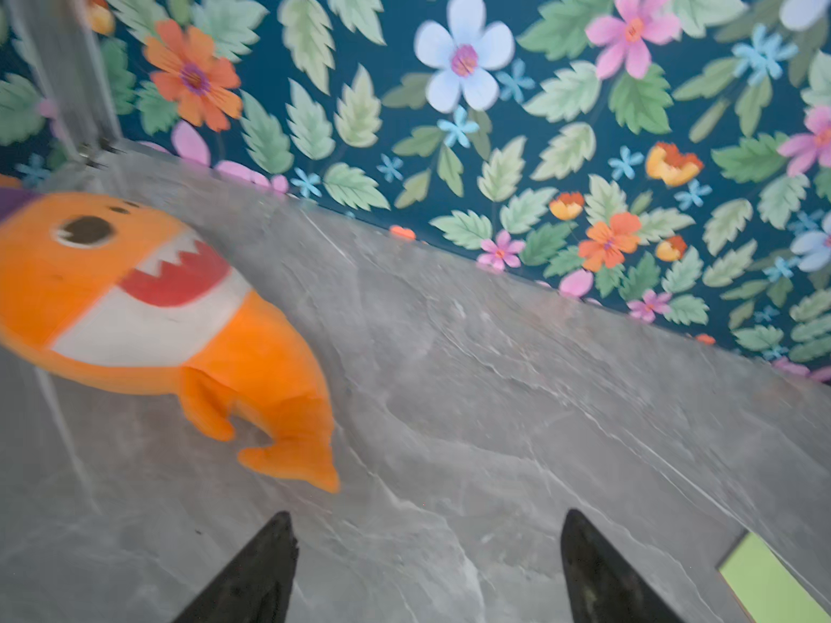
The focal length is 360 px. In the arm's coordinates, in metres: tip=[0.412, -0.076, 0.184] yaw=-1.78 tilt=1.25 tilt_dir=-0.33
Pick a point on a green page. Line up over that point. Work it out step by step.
Green page: pixel (782, 609)
Where the gripper would land: (334, 617)
Gap right in the picture ≈ 0.394 m
Gap up in the picture ≈ 0.020 m
Picture right, in the arm's axes = (cos(yaw), sin(yaw)) = (cos(-1.78), sin(-1.78)) = (-0.208, -0.978)
Picture up, in the arm's axes = (-sin(yaw), cos(yaw)) = (0.978, -0.208)
Move = gap right · picture right + gap up · picture up = 0.394 · (-0.208, -0.978) + 0.020 · (0.978, -0.208) = (-0.062, -0.389) m
New position = tip + move = (0.412, -0.076) + (-0.062, -0.389) = (0.350, -0.465) m
Length of the move = √((-0.062)² + (-0.389)²) = 0.394 m
Lined up before the move (within 0.02 m)? 0.394 ≥ 0.02, so no
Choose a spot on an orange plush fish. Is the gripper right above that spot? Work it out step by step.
Orange plush fish: pixel (100, 287)
Where the gripper would land: (334, 617)
Gap right in the picture ≈ -0.154 m
Gap up in the picture ≈ 0.109 m
Picture right, in the arm's axes = (cos(yaw), sin(yaw)) = (cos(-1.78), sin(-1.78)) = (-0.208, -0.978)
Picture up, in the arm's axes = (-sin(yaw), cos(yaw)) = (0.978, -0.208)
Move = gap right · picture right + gap up · picture up = -0.154 · (-0.208, -0.978) + 0.109 · (0.978, -0.208) = (0.139, 0.128) m
New position = tip + move = (0.412, -0.076) + (0.139, 0.128) = (0.551, 0.052) m
Length of the move = √(0.139² + 0.128²) = 0.189 m
Lined up (within 0.02 m)? 0.189 ≥ 0.02, so no
